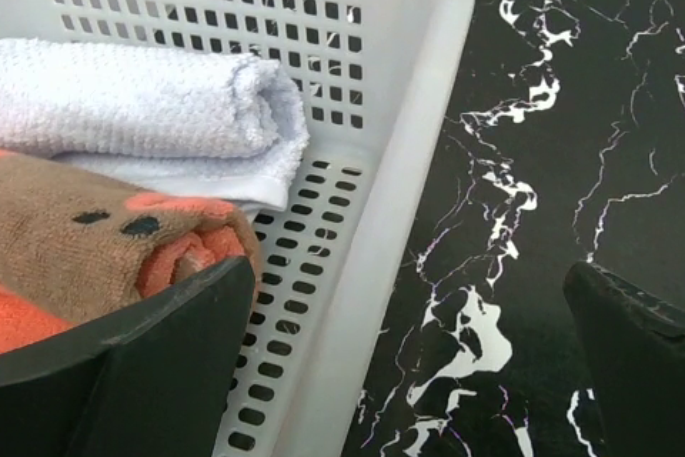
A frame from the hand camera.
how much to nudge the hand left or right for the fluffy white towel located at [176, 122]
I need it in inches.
4 inches left to line up with the fluffy white towel located at [176, 122].
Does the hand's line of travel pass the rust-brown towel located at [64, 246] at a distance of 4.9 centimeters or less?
Nope
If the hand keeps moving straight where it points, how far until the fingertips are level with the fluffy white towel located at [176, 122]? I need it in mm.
Roughly 97 millimeters ahead of the tips.
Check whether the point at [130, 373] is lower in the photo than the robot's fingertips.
Yep.
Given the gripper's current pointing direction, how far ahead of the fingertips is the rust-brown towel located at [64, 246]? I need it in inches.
About 1 inch, forward only.
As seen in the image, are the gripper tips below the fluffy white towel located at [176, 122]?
Yep.
